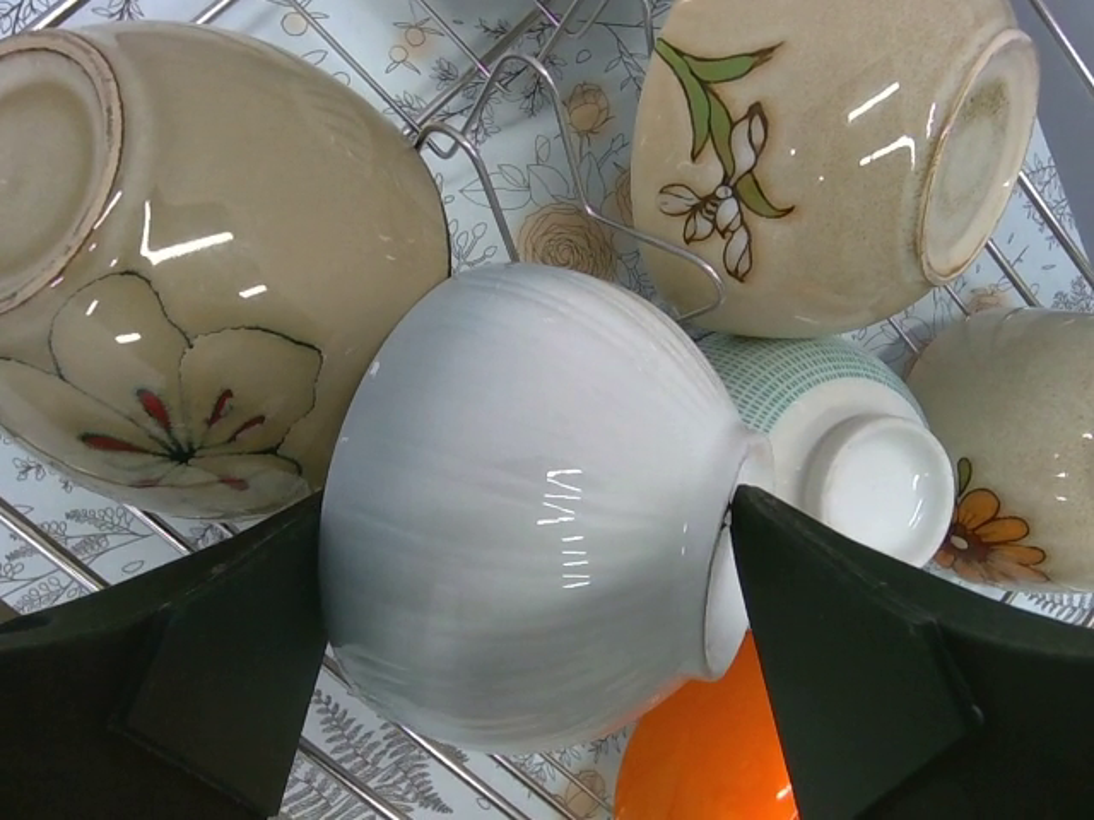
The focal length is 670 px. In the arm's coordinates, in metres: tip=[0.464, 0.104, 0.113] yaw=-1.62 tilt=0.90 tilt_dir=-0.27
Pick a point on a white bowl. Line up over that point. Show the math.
White bowl: pixel (530, 583)
Where the gripper would land: (541, 503)
Error right in the image ~ -0.012 m
Error up in the image ~ -0.008 m
Image right, in the arm's axes = (cos(yaw), sin(yaw)) = (cos(-1.62), sin(-1.62)) = (-0.049, -0.999)
Image up, in the arm's axes = (-sin(yaw), cos(yaw)) = (0.999, -0.049)
Move = error right * image right + error up * image up = -0.012 * (-0.049, -0.999) + (-0.008) * (0.999, -0.049) = (-0.007, 0.012) m
New position = tip + move = (0.464, 0.104) + (-0.007, 0.012) = (0.457, 0.116) m
Length of the move = sqrt((-0.007)**2 + 0.012**2) = 0.014 m
Lined up before moving (within 0.02 m)? 0.014 < 0.02, so yes
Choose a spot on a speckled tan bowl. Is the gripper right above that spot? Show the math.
Speckled tan bowl: pixel (805, 173)
Where the gripper would land: (541, 503)
Error right in the image ~ 0.057 m
Error up in the image ~ 0.075 m
Image right, in the arm's axes = (cos(yaw), sin(yaw)) = (cos(-1.62), sin(-1.62)) = (-0.049, -0.999)
Image up, in the arm's axes = (-sin(yaw), cos(yaw)) = (0.999, -0.049)
Move = error right * image right + error up * image up = 0.057 * (-0.049, -0.999) + 0.075 * (0.999, -0.049) = (0.072, -0.061) m
New position = tip + move = (0.464, 0.104) + (0.072, -0.061) = (0.536, 0.043) m
Length of the move = sqrt(0.072**2 + (-0.061)**2) = 0.094 m
Lined up (within 0.02 m)? 0.094 >= 0.02, so no
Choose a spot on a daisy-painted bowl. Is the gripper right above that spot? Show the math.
Daisy-painted bowl: pixel (1007, 463)
Where the gripper would land: (541, 503)
Error right in the image ~ 0.171 m
Error up in the image ~ 0.003 m
Image right, in the arm's axes = (cos(yaw), sin(yaw)) = (cos(-1.62), sin(-1.62)) = (-0.049, -0.999)
Image up, in the arm's axes = (-sin(yaw), cos(yaw)) = (0.999, -0.049)
Move = error right * image right + error up * image up = 0.171 * (-0.049, -0.999) + 0.003 * (0.999, -0.049) = (-0.005, -0.171) m
New position = tip + move = (0.464, 0.104) + (-0.005, -0.171) = (0.459, -0.067) m
Length of the move = sqrt((-0.005)**2 + (-0.171)**2) = 0.171 m
Lined up (within 0.02 m)? 0.171 >= 0.02, so no
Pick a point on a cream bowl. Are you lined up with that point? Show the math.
Cream bowl: pixel (188, 272)
Where the gripper would land: (541, 503)
Error right in the image ~ -0.066 m
Error up in the image ~ 0.044 m
Image right, in the arm's axes = (cos(yaw), sin(yaw)) = (cos(-1.62), sin(-1.62)) = (-0.049, -0.999)
Image up, in the arm's axes = (-sin(yaw), cos(yaw)) = (0.999, -0.049)
Move = error right * image right + error up * image up = -0.066 * (-0.049, -0.999) + 0.044 * (0.999, -0.049) = (0.047, 0.064) m
New position = tip + move = (0.464, 0.104) + (0.047, 0.064) = (0.511, 0.168) m
Length of the move = sqrt(0.047**2 + 0.064**2) = 0.079 m
Lined up (within 0.02 m)? 0.079 >= 0.02, so no
